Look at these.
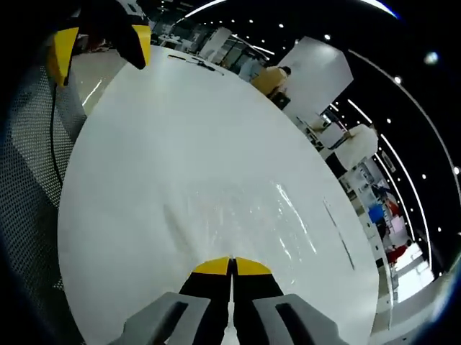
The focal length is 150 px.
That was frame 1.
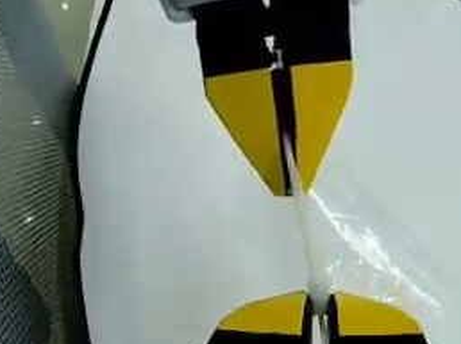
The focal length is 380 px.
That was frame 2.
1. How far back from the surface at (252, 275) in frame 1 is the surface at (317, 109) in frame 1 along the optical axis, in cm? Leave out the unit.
222.0
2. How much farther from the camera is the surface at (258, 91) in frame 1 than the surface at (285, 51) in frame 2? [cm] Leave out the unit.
113.0
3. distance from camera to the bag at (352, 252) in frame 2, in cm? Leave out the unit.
27.4
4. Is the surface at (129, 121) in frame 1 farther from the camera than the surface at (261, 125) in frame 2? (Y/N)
Y
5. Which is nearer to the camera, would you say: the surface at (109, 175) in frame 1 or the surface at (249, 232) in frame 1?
surface at (109, 175) in frame 1
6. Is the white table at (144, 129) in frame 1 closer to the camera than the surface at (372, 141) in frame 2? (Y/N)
Y
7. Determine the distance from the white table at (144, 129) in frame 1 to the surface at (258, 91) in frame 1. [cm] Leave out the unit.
136.9
